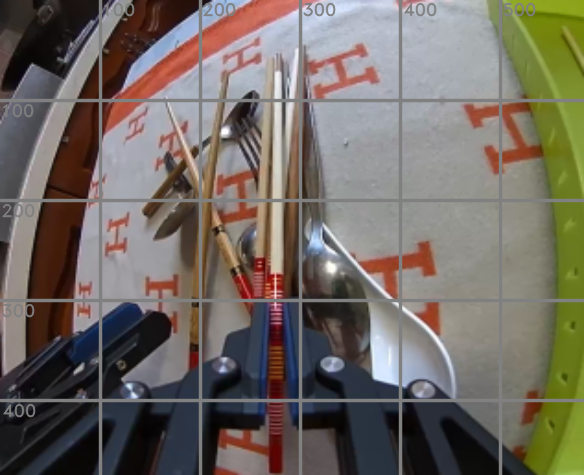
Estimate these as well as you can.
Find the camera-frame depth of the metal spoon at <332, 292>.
about 141 millimeters
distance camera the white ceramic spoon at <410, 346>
about 118 millimeters
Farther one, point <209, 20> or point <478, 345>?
point <209, 20>
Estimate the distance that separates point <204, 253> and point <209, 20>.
about 343 millimeters
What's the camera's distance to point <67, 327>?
about 374 millimeters
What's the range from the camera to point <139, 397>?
about 59 millimeters
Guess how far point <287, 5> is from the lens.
about 234 millimeters
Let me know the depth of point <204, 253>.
about 187 millimeters
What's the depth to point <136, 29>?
about 527 millimeters
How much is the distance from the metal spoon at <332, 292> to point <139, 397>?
about 101 millimeters
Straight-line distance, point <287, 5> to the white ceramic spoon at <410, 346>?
about 312 millimeters
